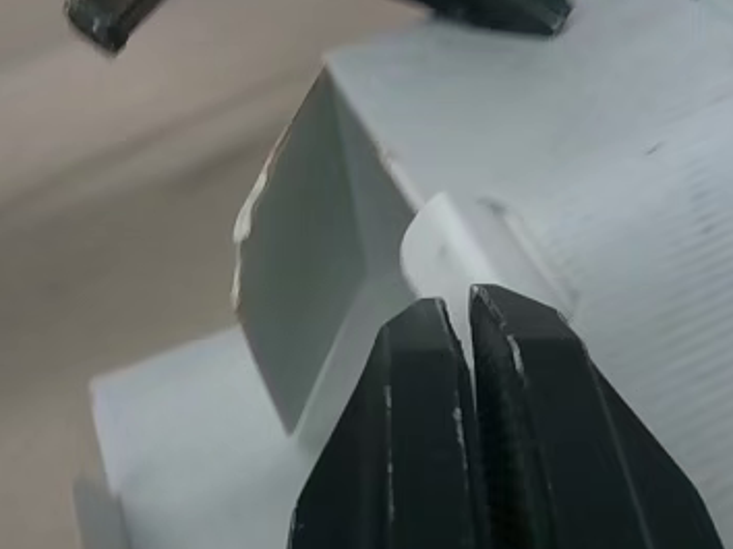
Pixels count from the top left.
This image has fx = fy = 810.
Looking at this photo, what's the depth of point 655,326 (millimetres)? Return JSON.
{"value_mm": 126}
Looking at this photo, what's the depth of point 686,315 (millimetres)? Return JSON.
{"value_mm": 126}
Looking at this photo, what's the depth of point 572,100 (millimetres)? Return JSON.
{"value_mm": 158}
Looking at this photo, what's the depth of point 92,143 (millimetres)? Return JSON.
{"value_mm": 287}
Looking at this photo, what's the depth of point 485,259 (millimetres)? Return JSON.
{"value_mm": 132}
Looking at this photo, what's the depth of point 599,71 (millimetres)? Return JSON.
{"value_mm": 162}
